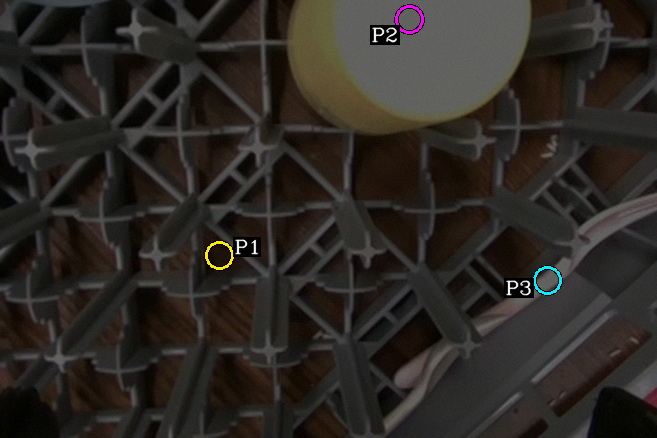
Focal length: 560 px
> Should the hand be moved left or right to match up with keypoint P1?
Left
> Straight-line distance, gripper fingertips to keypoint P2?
About 11.1 cm
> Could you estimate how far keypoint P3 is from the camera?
About 26.5 cm
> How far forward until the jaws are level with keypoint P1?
About 17.1 cm
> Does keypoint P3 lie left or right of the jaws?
Right
